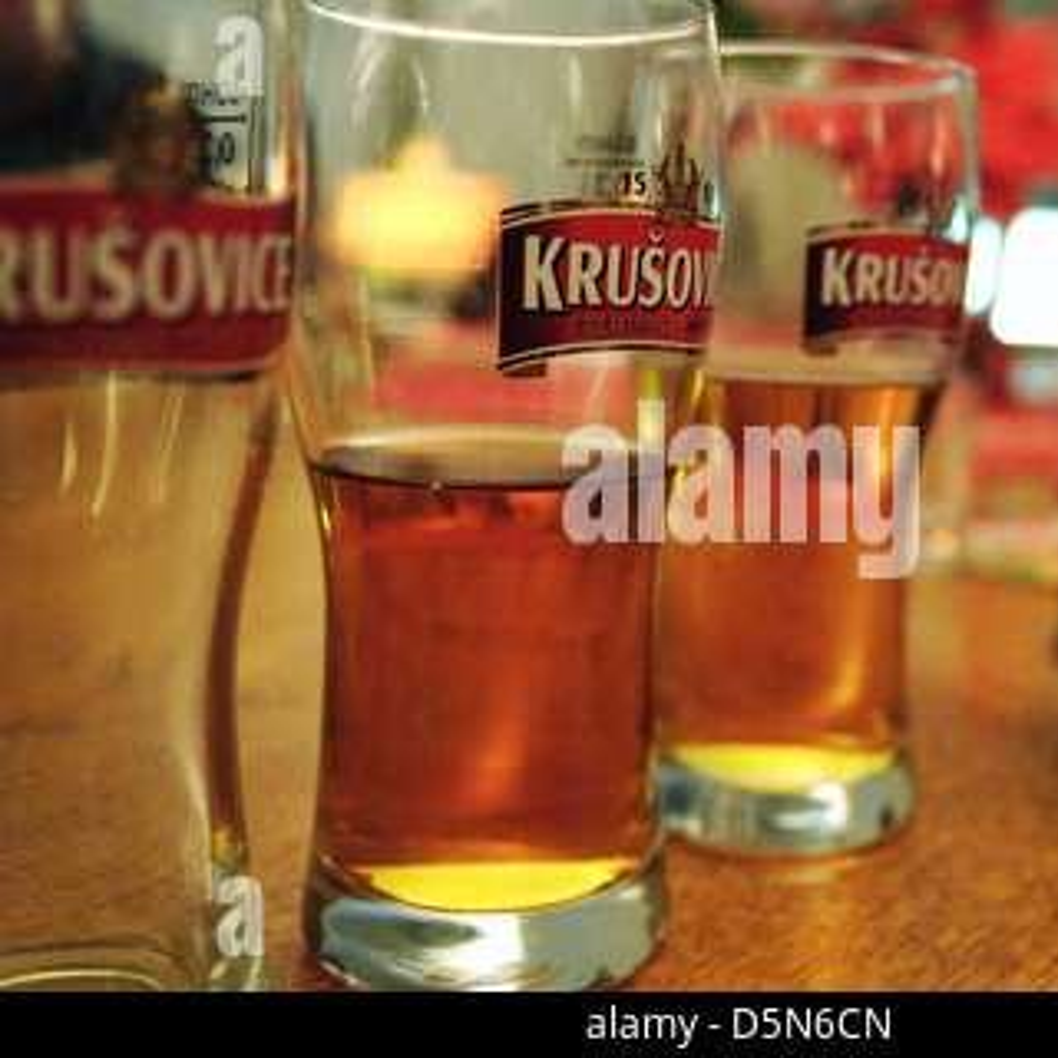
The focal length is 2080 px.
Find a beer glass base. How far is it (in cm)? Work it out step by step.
Location: (487, 937)
Endpoints: (309, 943), (662, 934)
Apparent size = sqrt((662 - 309)^2 + (943 - 934)^2) = 353 px
Physical size ≈ 6.1 cm
Depth = focal length * physical size / apparent size = 2080 * 6.1 / 353 = 35.9 cm
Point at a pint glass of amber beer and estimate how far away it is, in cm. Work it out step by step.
Location: (814, 447)
Endpoints: (762, 851), (861, 51)
Apparent size = sqrt((861 - 762)^2 + (851 - 51)^2) = 806 px
Physical size ≈ 16.3 cm
Depth = focal length * physical size / apparent size = 2080 * 16.3 / 806 = 42.1 cm
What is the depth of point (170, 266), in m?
0.303
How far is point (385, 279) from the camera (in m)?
0.347
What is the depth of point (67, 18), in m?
0.297
